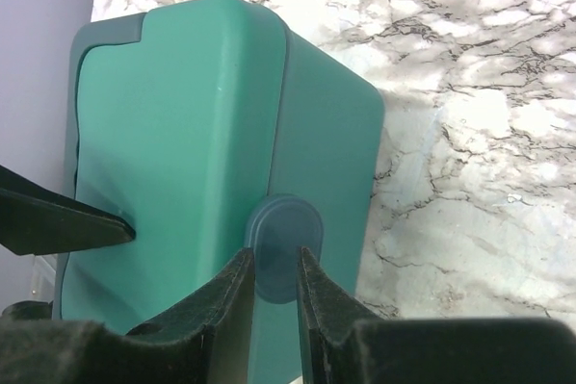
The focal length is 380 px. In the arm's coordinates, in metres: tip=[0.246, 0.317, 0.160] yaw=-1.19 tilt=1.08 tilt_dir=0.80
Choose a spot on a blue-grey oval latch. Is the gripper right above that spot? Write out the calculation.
Blue-grey oval latch: at (283, 224)
Spot straight below the gripper: (405, 244)
Gap right in the picture ≈ -0.005 m
Gap up in the picture ≈ 0.013 m
Picture right, in the arm's axes = (cos(yaw), sin(yaw)) = (cos(-1.19), sin(-1.19)) = (0.372, -0.928)
Picture up, in the arm's axes = (-sin(yaw), cos(yaw)) = (0.928, 0.372)
Move = gap right · picture right + gap up · picture up = -0.005 · (0.372, -0.928) + 0.013 · (0.928, 0.372) = (0.010, 0.009) m
Goal = tip + move = (0.246, 0.317) + (0.010, 0.009) = (0.256, 0.326) m
Distance to move = √(0.010² + 0.009²) = 0.013 m
Lined up (within 0.02 m)? 0.013 < 0.02, so yes
